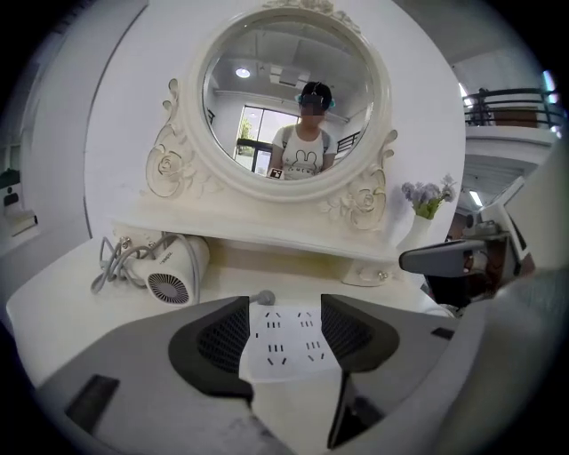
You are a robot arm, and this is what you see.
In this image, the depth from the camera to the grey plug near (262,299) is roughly 20cm.
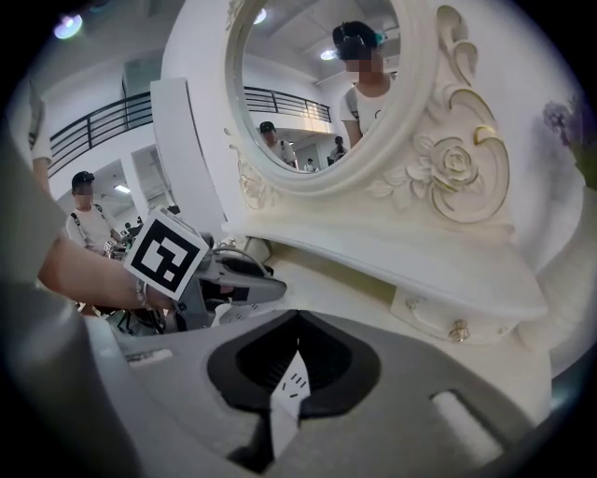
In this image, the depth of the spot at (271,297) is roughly 19cm.
